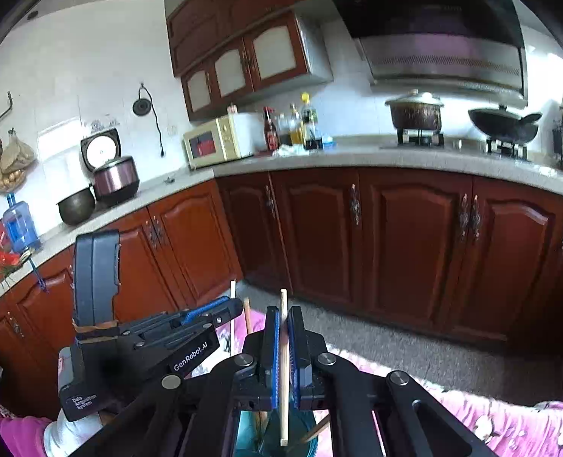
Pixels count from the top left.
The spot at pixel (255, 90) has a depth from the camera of 118 cm.
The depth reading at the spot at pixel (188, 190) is 113 cm.
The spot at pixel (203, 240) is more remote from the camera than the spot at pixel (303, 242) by 17 cm.
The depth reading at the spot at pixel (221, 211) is 130 cm.
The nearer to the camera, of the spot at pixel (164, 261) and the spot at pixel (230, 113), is the spot at pixel (164, 261).
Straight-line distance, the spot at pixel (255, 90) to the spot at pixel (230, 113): 23 cm.
